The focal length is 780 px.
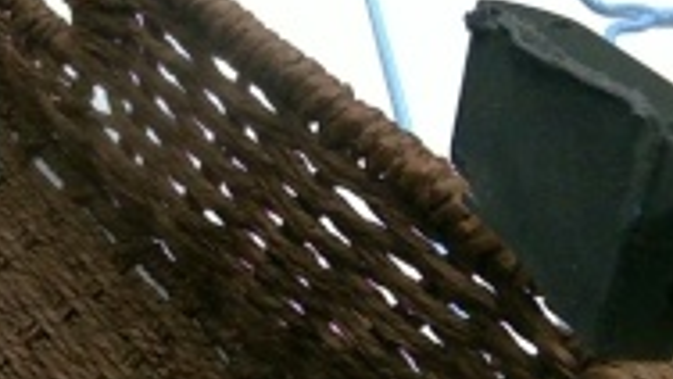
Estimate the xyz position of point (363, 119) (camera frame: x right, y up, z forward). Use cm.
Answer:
(0.4, 1.3, 14.6)

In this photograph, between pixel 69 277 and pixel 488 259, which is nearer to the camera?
pixel 488 259

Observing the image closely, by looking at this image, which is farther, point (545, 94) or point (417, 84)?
point (417, 84)

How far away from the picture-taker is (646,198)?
0.09 metres

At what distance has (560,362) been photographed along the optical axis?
0.14 m

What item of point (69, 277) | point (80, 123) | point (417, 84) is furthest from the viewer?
point (417, 84)

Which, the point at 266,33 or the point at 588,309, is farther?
the point at 266,33

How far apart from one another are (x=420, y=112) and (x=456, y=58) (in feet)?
0.12

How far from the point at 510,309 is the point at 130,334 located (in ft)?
0.41

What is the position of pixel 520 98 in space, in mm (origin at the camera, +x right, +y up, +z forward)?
(22, 12, 104)

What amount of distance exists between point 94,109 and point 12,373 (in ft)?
0.26

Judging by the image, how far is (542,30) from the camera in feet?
0.34

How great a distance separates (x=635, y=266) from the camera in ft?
0.29

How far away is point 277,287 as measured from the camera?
190 mm

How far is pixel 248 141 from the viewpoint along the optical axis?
17.3cm

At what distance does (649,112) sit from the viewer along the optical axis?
86mm

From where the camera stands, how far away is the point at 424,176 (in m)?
0.14

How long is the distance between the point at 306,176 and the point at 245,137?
0.02m

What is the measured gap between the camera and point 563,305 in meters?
0.10

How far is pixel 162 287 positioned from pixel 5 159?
7.3 centimetres

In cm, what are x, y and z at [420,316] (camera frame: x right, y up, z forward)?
(1.5, -2.5, 16.2)

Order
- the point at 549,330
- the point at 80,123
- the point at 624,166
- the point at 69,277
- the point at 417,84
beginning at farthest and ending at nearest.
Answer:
1. the point at 417,84
2. the point at 69,277
3. the point at 80,123
4. the point at 549,330
5. the point at 624,166

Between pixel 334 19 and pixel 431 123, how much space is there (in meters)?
0.06
